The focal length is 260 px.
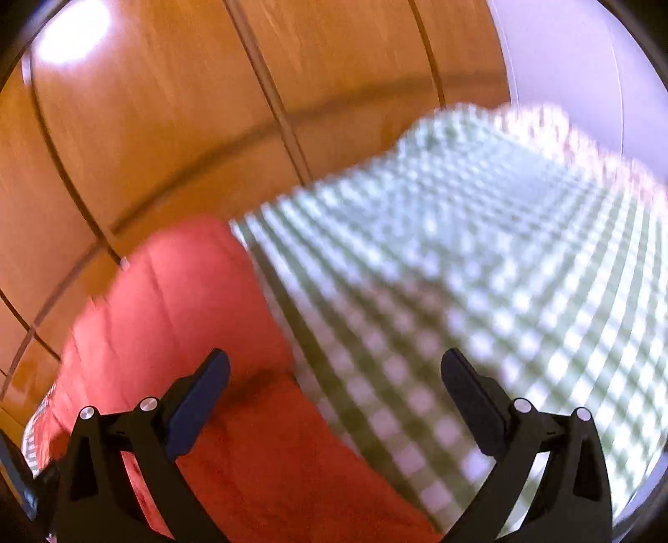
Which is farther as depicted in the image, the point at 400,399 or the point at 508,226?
the point at 508,226

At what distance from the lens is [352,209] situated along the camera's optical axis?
1.161 ft

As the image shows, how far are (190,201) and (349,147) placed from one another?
12.65 inches

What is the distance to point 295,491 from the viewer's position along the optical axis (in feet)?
0.351

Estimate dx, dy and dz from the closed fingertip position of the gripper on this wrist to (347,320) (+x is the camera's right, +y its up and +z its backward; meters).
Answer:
(0.011, 0.004, -0.096)

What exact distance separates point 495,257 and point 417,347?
133mm

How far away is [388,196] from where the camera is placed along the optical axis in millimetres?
356

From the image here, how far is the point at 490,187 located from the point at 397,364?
1.003ft

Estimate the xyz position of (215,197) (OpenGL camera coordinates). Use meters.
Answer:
(-0.211, 0.152, -0.408)

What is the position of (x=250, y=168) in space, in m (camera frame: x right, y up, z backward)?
(-0.148, 0.203, -0.408)

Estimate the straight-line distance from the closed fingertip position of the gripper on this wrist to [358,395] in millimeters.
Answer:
64

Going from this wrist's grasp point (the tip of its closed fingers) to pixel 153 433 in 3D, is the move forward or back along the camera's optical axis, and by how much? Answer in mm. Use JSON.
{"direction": "back", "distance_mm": 77}

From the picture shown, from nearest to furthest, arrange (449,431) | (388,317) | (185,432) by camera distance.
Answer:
(185,432)
(449,431)
(388,317)

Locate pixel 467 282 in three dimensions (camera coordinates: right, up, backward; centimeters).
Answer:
(12.2, 0.1, -21.5)

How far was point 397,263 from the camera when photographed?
0.259 meters

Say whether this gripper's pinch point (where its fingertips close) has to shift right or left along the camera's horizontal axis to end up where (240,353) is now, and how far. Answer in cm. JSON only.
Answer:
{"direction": "left", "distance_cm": 6.5}

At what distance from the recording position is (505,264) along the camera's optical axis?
8.53 inches

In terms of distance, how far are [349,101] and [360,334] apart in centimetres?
44.0

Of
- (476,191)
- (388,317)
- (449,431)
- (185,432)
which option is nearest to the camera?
(185,432)

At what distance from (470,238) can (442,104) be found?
0.470m

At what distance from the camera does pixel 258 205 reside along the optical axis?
45.4 centimetres

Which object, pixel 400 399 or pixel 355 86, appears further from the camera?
pixel 355 86

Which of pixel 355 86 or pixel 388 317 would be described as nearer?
pixel 388 317

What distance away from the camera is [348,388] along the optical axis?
0.587 feet

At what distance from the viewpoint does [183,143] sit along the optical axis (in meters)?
0.321

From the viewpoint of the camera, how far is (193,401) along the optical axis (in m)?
0.077

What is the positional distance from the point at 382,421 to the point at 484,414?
0.333 ft
